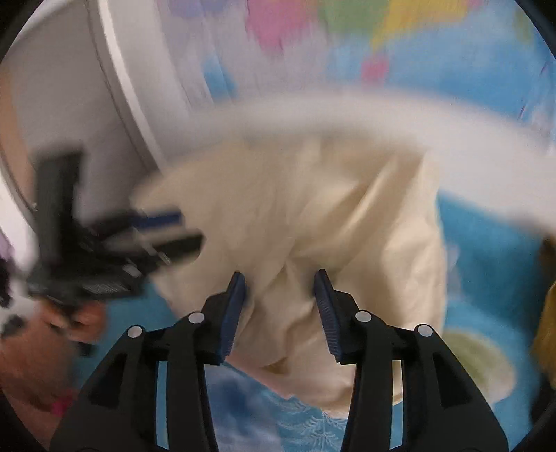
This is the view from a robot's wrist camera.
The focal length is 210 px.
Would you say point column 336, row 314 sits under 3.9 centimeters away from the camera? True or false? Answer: false
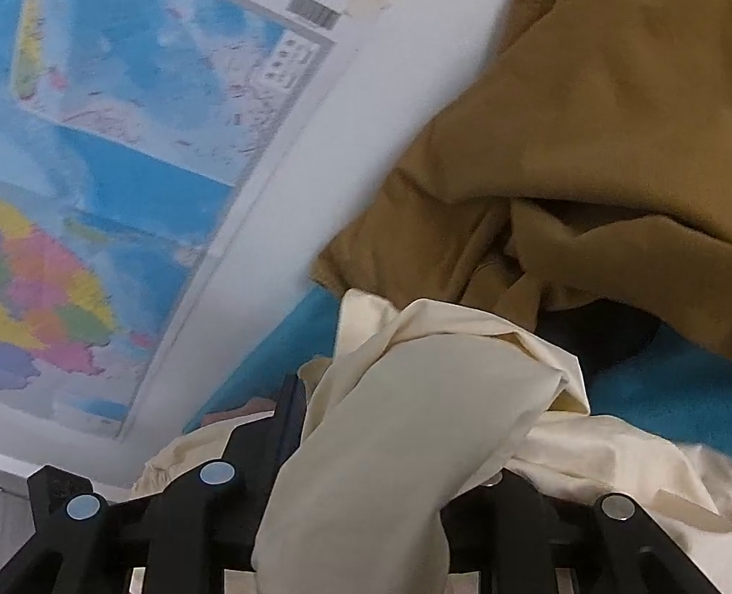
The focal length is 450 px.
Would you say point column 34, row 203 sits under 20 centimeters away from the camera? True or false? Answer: false
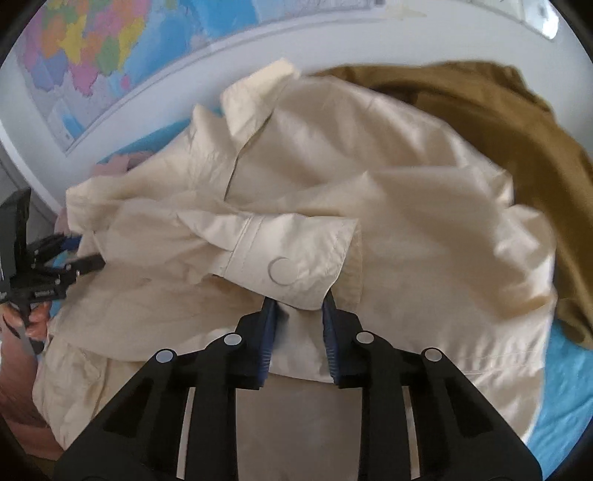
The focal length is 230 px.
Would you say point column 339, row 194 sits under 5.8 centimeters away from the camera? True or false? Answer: false
